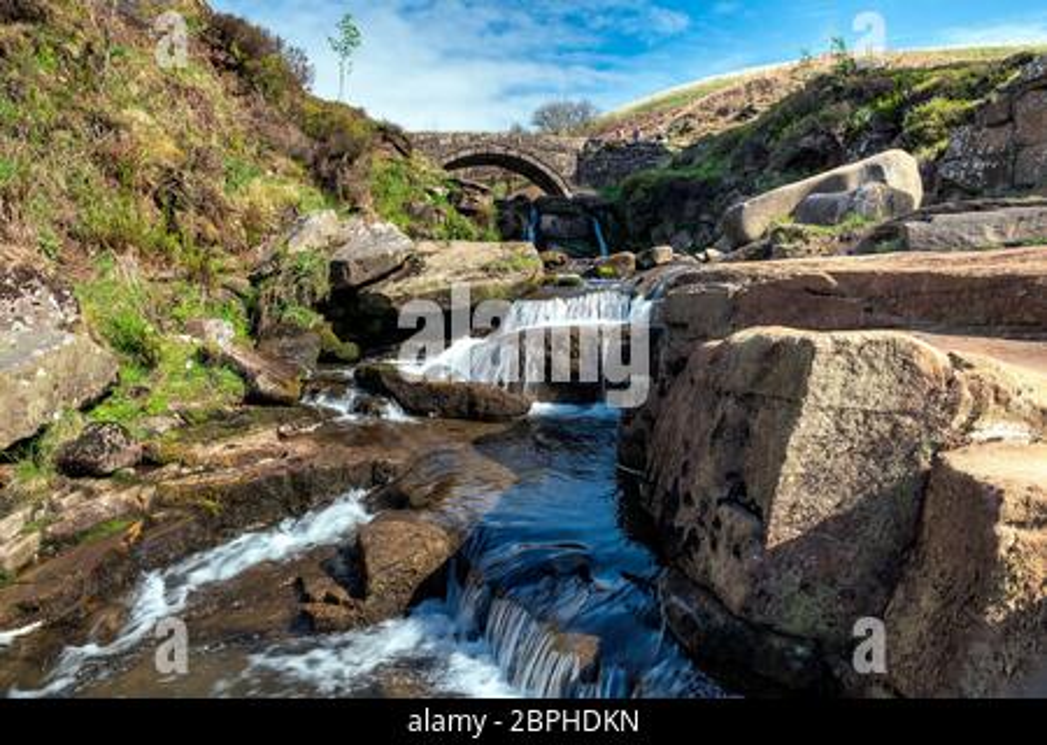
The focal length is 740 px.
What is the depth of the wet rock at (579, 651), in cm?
455.1
